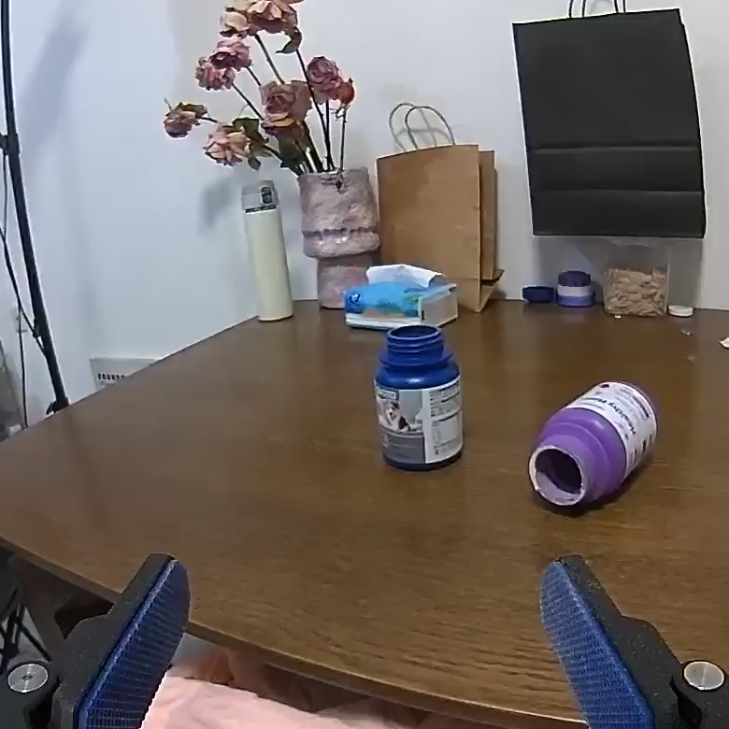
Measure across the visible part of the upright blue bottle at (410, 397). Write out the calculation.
Physical size ≈ 6.1 cm
Opposite edges: (376, 400), (461, 394)
Size in the image = √((461 - 376)² + (400 - 394)²) = 85 px
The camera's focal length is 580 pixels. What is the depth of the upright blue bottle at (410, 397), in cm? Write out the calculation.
Distance = focal length × physical size / size in the image = 580 × 6.1 / 85 = 41.6 cm
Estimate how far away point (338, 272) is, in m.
0.951
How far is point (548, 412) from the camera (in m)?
0.494
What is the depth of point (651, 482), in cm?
36.5
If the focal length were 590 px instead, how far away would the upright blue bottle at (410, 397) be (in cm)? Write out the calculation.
Distance = focal length × physical size / size in the image = 590 × 6.1 / 85 = 42.3 cm
